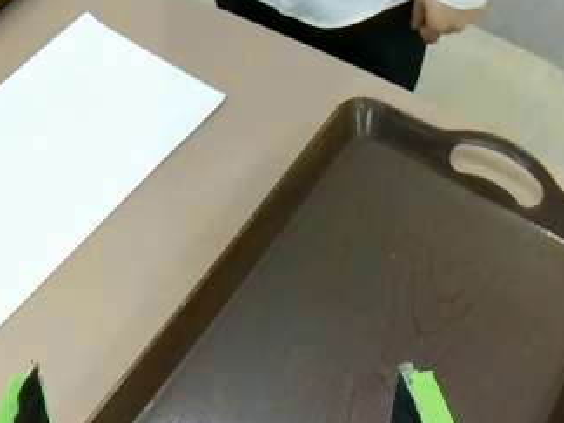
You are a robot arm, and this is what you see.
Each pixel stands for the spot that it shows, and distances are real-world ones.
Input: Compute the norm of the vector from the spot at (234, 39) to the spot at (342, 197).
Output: Close to 218 mm.
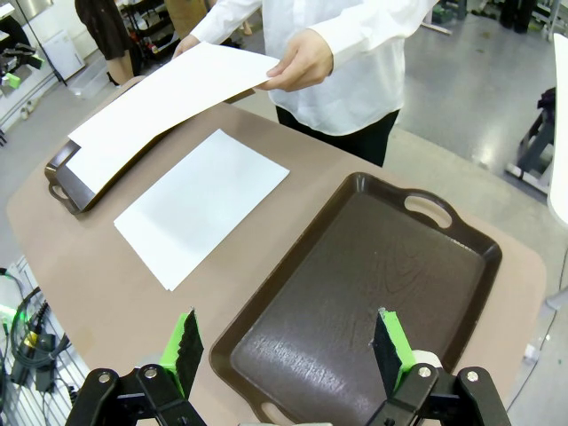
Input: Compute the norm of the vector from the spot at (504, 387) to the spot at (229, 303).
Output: Close to 426 mm.
